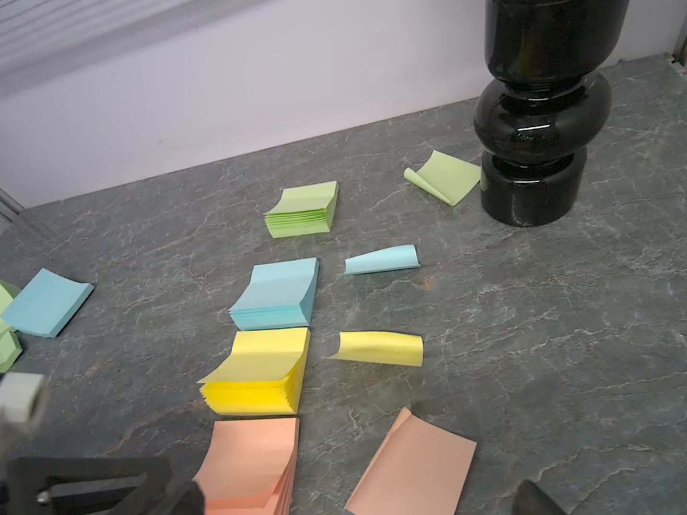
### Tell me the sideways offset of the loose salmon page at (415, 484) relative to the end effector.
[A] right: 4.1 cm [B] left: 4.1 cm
A

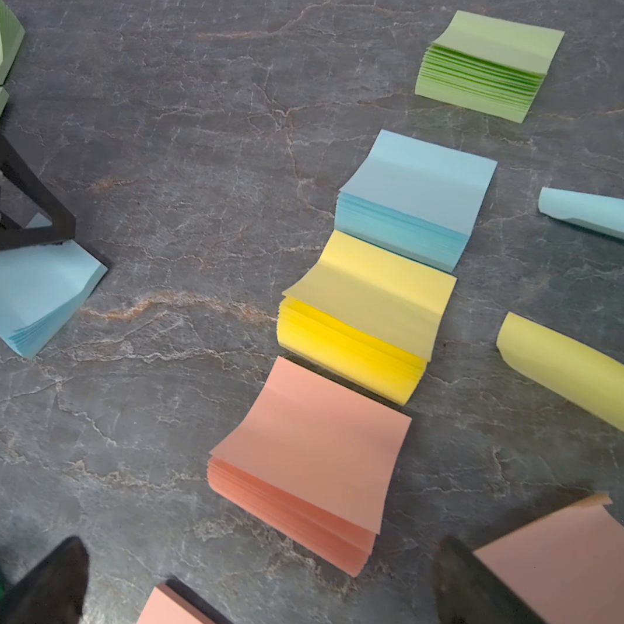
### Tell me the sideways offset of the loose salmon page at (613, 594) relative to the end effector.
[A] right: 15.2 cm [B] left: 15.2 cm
A

